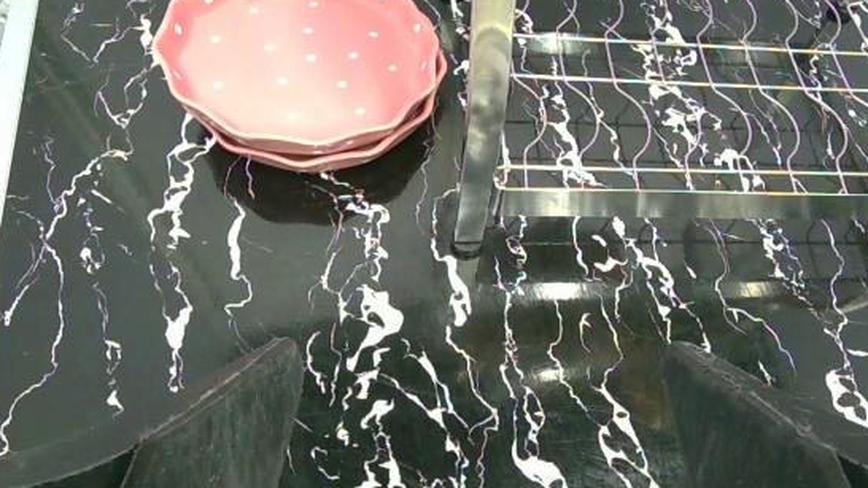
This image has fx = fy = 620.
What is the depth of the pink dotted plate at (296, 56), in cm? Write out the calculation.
True span ~ 19.3 cm
Opposite edges: (155, 55), (436, 55)
Span in the image = 436 - 155 = 281 px
Distance from the camera = focal length * true span / span in the image = 620 * 19.3 / 281 = 42.6 cm
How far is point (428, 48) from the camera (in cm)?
47.0
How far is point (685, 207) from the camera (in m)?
0.392
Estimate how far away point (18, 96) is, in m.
0.455
